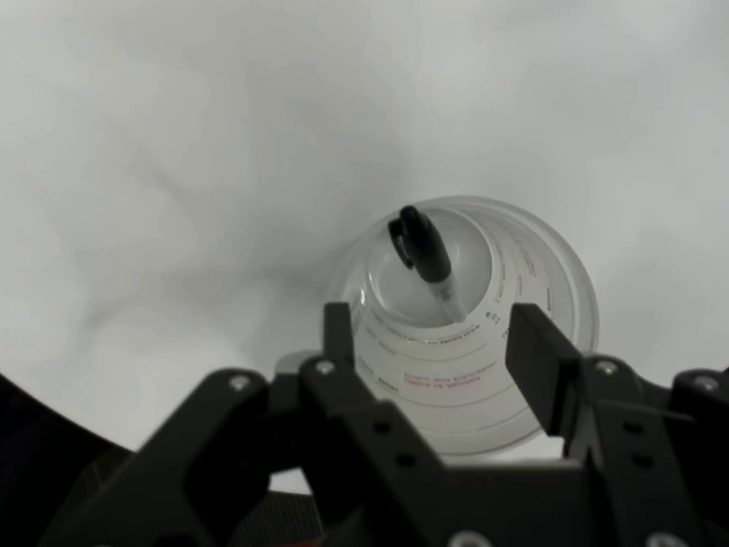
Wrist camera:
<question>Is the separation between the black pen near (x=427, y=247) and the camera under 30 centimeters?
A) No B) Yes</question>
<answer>B</answer>
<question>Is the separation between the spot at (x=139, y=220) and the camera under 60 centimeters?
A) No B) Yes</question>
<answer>B</answer>
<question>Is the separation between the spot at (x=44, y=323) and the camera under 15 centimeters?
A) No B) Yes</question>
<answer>A</answer>
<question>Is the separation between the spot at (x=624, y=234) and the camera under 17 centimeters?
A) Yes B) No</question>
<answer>B</answer>
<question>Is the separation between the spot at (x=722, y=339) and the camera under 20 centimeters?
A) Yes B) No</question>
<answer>B</answer>
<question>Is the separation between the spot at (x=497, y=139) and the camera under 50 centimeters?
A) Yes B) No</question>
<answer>A</answer>
